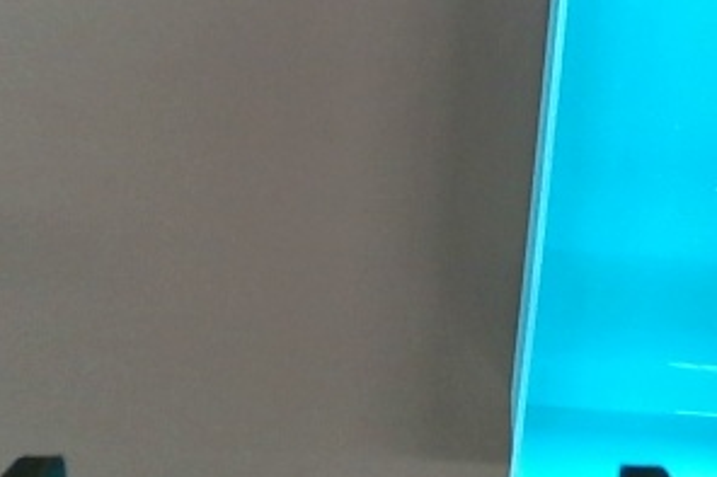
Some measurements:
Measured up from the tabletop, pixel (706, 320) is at 0.0 centimeters.
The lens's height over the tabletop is 54.9 centimeters.
